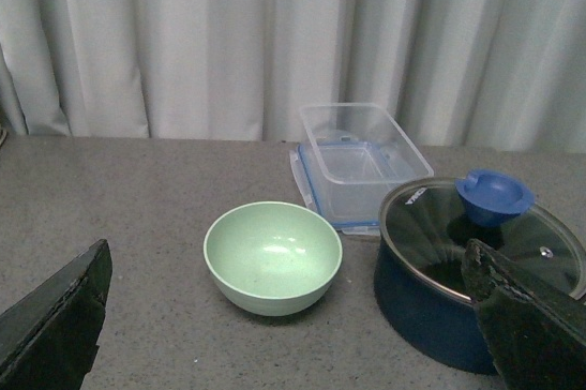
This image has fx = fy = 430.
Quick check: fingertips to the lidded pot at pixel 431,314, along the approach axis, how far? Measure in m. Approximately 0.158 meters.
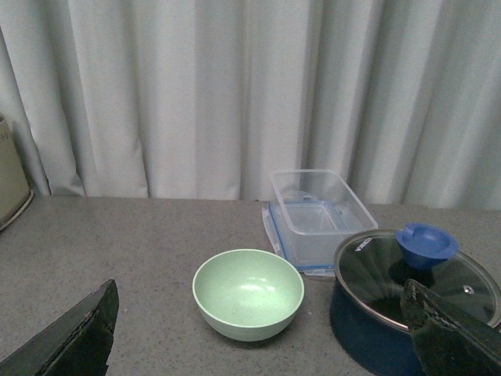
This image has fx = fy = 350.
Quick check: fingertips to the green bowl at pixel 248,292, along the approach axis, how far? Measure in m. Approximately 0.271 meters.
